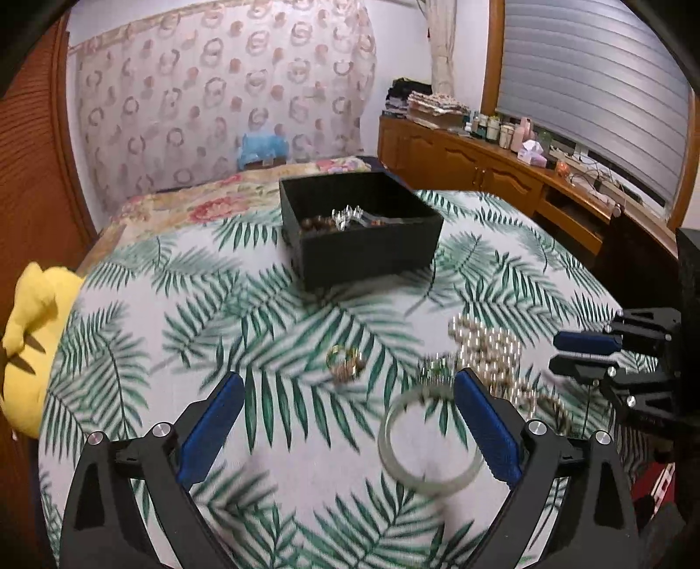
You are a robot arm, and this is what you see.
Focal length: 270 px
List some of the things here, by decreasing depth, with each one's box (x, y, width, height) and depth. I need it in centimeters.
1. blue plastic bag: [238, 134, 51, 36], 167.6 cm
2. tissue box: [517, 149, 30, 18], 99.0 cm
3. black box: [280, 172, 163, 117], 20.7 cm
4. gold ring: [326, 344, 40, 39], 17.9 cm
5. silver jewelry: [416, 353, 40, 44], 17.8 cm
6. pale jade bangle: [378, 383, 105, 114], 13.4 cm

